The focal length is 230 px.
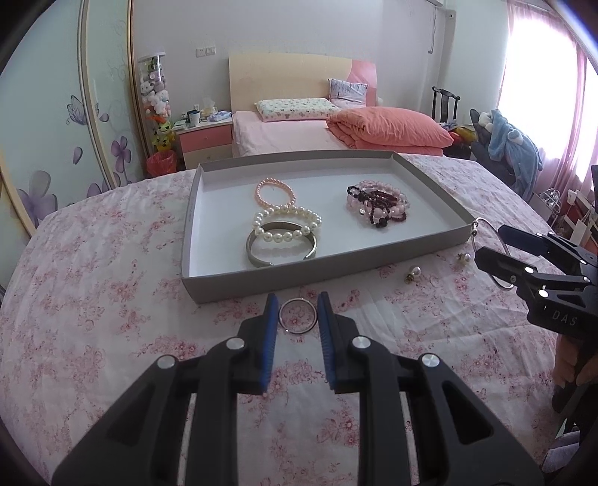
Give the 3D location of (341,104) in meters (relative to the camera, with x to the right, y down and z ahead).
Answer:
(0.393, -1.265, 1.777)

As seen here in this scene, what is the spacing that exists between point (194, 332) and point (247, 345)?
0.367 ft

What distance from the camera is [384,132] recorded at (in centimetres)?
105.0

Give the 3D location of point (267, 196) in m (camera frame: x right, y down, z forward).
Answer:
(-0.040, -0.061, 0.289)

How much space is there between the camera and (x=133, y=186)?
0.320 metres

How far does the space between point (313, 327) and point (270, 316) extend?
8.4 cm

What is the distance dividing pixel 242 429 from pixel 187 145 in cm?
195.1

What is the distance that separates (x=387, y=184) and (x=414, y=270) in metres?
0.151

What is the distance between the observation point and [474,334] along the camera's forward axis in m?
0.156

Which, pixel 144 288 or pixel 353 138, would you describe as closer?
pixel 144 288

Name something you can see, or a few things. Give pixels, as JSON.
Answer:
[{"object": "small metal ring", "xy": [298, 318]}]

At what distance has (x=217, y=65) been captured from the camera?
147.1 cm

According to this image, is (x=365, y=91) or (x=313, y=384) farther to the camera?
(x=365, y=91)

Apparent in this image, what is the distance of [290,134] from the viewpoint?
1343 millimetres

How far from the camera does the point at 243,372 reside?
6.3cm

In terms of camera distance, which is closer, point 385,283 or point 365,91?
point 385,283

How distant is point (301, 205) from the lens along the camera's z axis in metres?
0.278

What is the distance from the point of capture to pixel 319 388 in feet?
0.437
